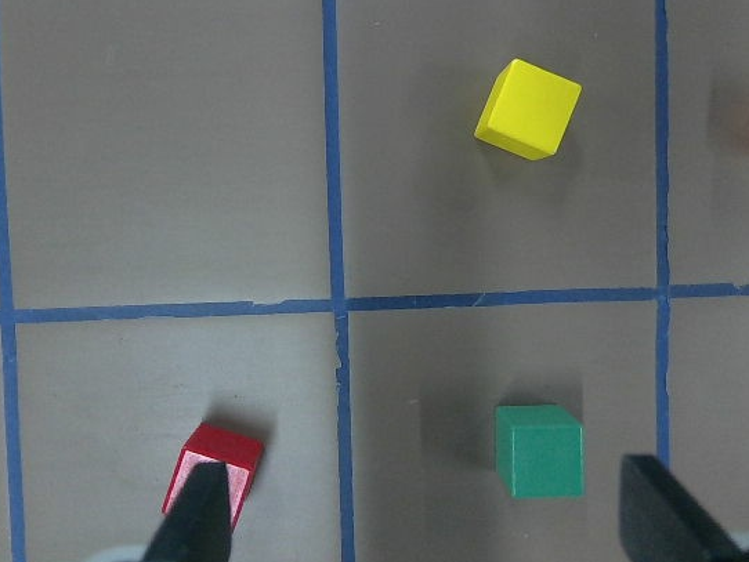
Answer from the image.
The range from the camera to the red block @ (x=231, y=443) is 0.459m.
For the green block @ (x=539, y=452), the width is 0.063m.
